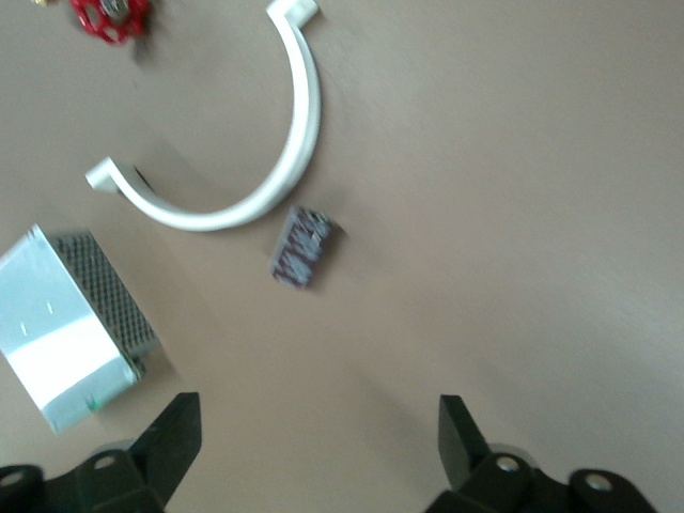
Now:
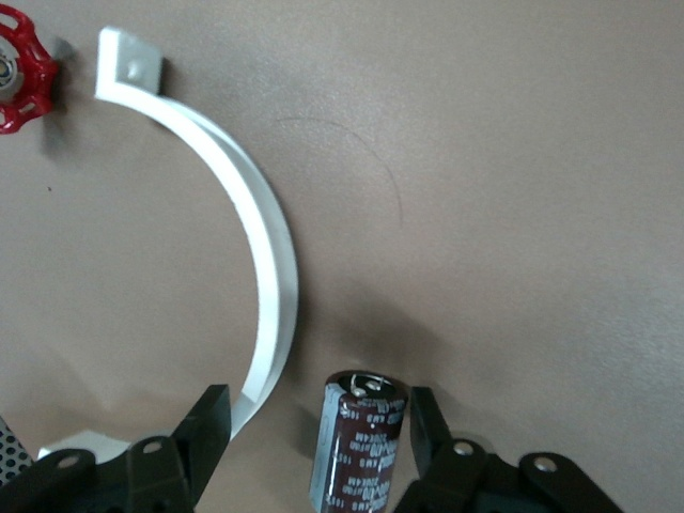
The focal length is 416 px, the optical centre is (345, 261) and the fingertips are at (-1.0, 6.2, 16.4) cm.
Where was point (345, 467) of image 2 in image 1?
[286, 247]
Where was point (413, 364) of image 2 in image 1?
[345, 213]
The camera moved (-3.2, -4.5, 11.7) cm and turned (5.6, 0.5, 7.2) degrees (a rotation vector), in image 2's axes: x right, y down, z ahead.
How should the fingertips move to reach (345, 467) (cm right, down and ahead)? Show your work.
Same point in image 1: (286, 247)
Lens distortion: small
With the camera's turn undone = (286, 247) rotated by (-5.6, -0.5, -7.2) degrees = (283, 295)
Parallax in y = 295 - 467 = -172 px
Pixels from centre = 295 - 261 = 34 px
Depth = (focal length * move down - pixels from centre * move ahead) / parallax = (416 * (-4.5) - 34 * 11.7) / (-172) = (-1872 - 397.8) / (-172) = -2269.8 / (-172) = 13.2 cm
Right of the camera = (x - centre x) * depth / focal length = (345 - 345) * 13.2 / 416 = 0.0 cm
Down from the camera = (y - centre y) * depth / focal length = (467 - 261) * 13.2 / 416 = 6.5 cm
Offset = (right, down, depth) - fingertips = (0.0, 6.5, 13.2) - (-1.0, 6.2, 16.4) = (1.0, 0.3, -3.2) cm
Would closing now pinch that exact spot? maybe
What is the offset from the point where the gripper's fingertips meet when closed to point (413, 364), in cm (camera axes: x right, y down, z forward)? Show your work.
Same point in image 1: (345, 213)
Lens distortion: small
With the camera's turn undone = (345, 213) rotated by (-5.6, -0.5, -7.2) degrees = (338, 254)
Parallax in y = 254 - 364 = -110 px
Pixels from centre = 254 - 261 = -7 px
Depth = (focal length * move down - pixels from centre * move ahead) / parallax = (416 * (-4.5) - (-7) * 11.7) / (-110) = (-1872 - (-81.9)) / (-110) = -1790.1 / (-110) = 16.3 cm
Right of the camera = (x - centre x) * depth / focal length = (413 - 345) * 16.3 / 416 = 2.7 cm
Down from the camera = (y - centre y) * depth / focal length = (364 - 261) * 16.3 / 416 = 4.0 cm
Offset = (right, down, depth) - fingertips = (2.7, 4.0, 16.3) - (-1.0, 6.2, 16.4) = (3.7, -2.2, -0.1) cm
Would closing now pinch that exact spot? no
